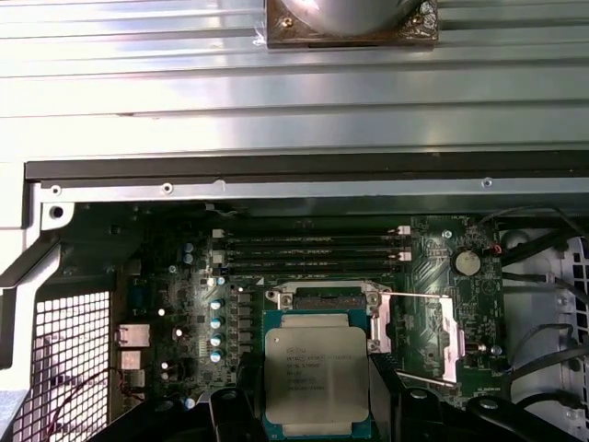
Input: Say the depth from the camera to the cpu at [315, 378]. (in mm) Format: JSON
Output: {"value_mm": 153}
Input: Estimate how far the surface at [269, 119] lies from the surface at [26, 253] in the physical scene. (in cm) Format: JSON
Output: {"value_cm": 22.9}
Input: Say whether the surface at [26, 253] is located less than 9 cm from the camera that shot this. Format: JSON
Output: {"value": false}
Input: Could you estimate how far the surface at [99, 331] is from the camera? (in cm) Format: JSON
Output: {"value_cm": 25.3}
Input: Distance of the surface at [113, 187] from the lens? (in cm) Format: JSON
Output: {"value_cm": 15.9}
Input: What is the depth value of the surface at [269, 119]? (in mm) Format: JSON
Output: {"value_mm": 336}
